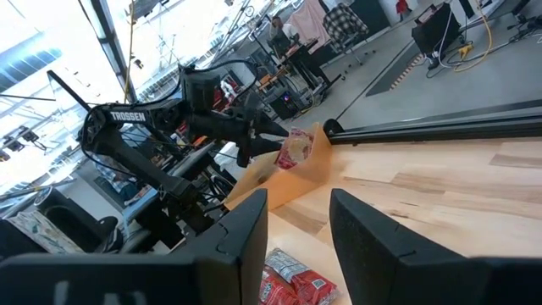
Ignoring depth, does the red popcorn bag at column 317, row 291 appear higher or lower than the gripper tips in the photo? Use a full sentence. The red popcorn bag at column 317, row 291 is lower in the photo.
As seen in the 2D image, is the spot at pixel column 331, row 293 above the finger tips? No.
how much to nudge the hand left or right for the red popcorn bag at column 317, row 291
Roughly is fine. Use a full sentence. Measured sideways from the fingers, the position of the red popcorn bag at column 317, row 291 is 4 centimetres right.
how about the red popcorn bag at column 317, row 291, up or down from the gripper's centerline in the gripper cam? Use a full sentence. As shown by the wrist cam, the gripper reaches the red popcorn bag at column 317, row 291 in aim by moving down.
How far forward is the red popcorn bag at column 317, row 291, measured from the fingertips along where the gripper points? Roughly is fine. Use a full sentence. The forward offset of the red popcorn bag at column 317, row 291 from the gripper's fingertips along the tool axis is 14 centimetres.
